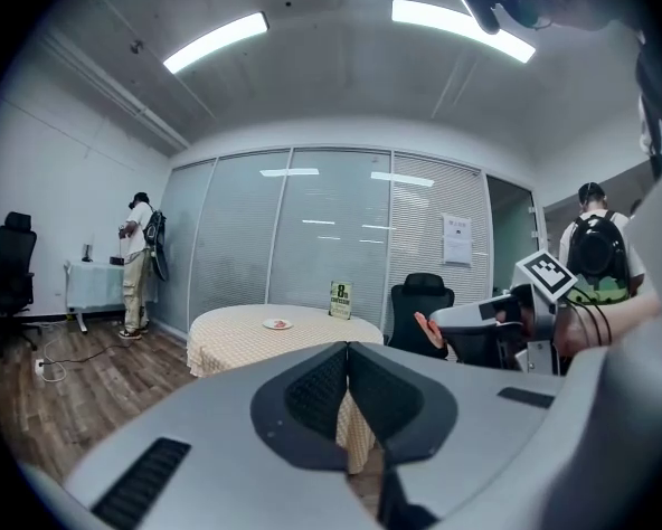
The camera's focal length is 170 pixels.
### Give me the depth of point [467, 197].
Approx. 54.1 inches

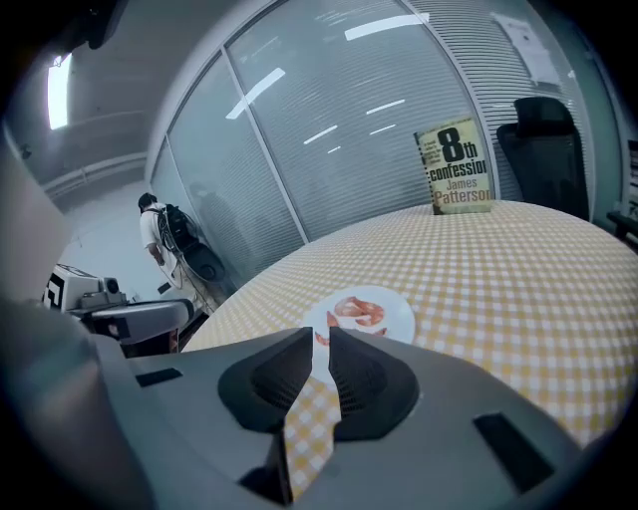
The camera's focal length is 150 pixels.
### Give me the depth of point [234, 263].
Approx. 52.9 inches

